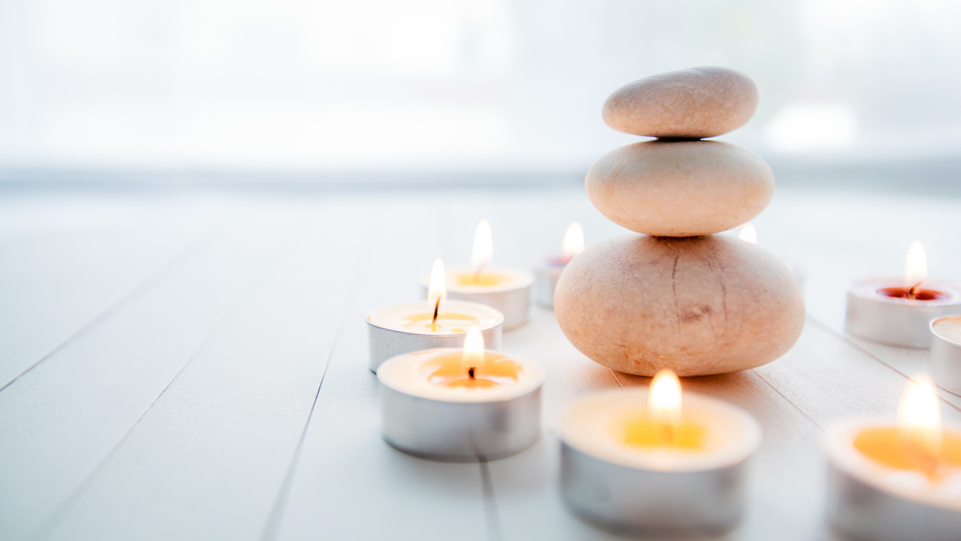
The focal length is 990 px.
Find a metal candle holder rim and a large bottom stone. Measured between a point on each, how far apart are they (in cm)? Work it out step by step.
Metal candle holder rim: at (698, 398), depth ≈ 21.2 cm
Large bottom stone: at (680, 305), depth ≈ 24.6 cm
Gap in the image plane ≈ 1.9 cm
Depth gap = 24.6 - 21.2 = 3.4 cm
Straight-line distance = sqrt(gap in the image plane^2 + depth gap^2) = sqrt(1.9^2 + 3.4^2) = 3.9 cm
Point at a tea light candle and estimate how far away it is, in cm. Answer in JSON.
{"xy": [656, 459], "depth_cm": 19.0}
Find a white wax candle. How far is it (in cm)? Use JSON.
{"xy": [630, 404], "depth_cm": 21.2}
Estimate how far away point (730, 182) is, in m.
0.245
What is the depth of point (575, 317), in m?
0.261
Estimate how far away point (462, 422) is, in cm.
21.2
